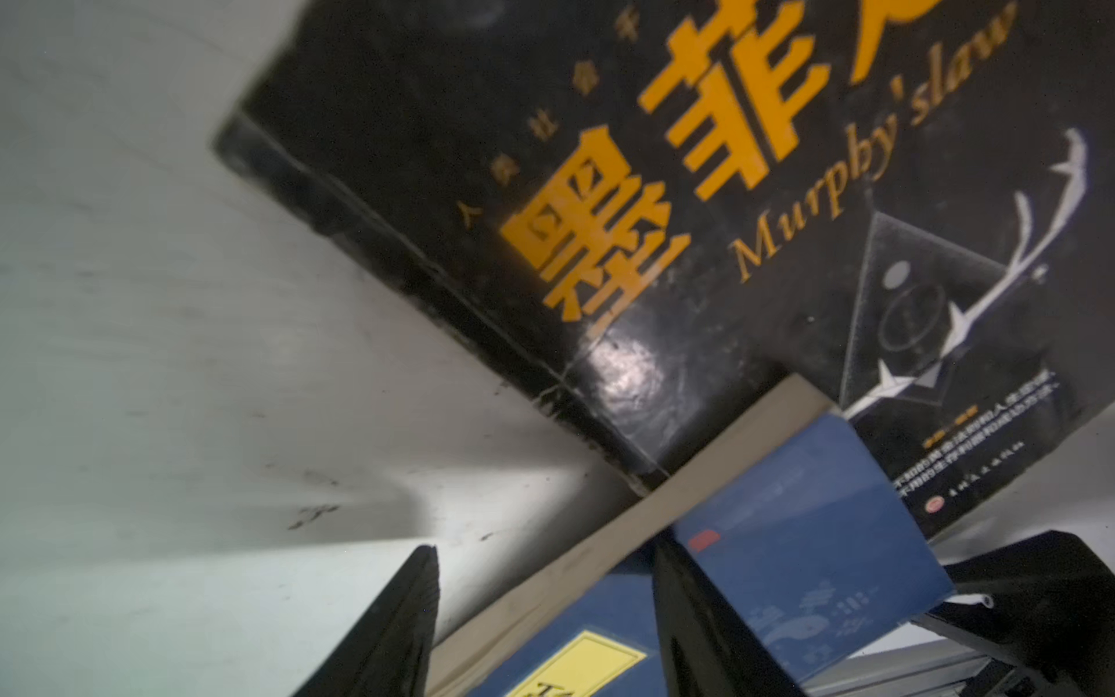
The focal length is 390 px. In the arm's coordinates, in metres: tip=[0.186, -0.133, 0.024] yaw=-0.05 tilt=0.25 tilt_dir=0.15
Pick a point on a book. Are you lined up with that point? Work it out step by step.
Book: pixel (683, 199)
Where the gripper would land: (537, 511)
Gap right in the image ≈ 0.023 m
Gap up in the image ≈ 0.079 m
Image right, in the arm's axes = (cos(yaw), sin(yaw)) = (cos(-0.05), sin(-0.05)) = (0.999, -0.050)
Image up, in the arm's axes = (-sin(yaw), cos(yaw)) = (0.050, 0.999)
Move = gap right · image right + gap up · image up = 0.023 · (0.999, -0.050) + 0.079 · (0.050, 0.999) = (0.027, 0.078) m
Goal = tip + move = (0.186, -0.133) + (0.027, 0.078) = (0.213, -0.055) m
Distance to move = √(0.027² + 0.078²) = 0.083 m
Lined up (within 0.02 m)? 0.083 ≥ 0.02, so no
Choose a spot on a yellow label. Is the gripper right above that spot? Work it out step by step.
Yellow label: pixel (594, 659)
Where the gripper would land: (537, 511)
Gap right in the image ≈ 0.017 m
Gap up in the image ≈ -0.055 m
Image right, in the arm's axes = (cos(yaw), sin(yaw)) = (cos(-0.05), sin(-0.05)) = (0.999, -0.050)
Image up, in the arm's axes = (-sin(yaw), cos(yaw)) = (0.050, 0.999)
Move = gap right · image right + gap up · image up = 0.017 · (0.999, -0.050) + (-0.055) · (0.050, 0.999) = (0.014, -0.056) m
Goal = tip + move = (0.186, -0.133) + (0.014, -0.056) = (0.200, -0.189) m
Distance to move = √(0.014² + (-0.056)²) = 0.058 m
Lined up (within 0.02 m)? 0.058 ≥ 0.02, so no
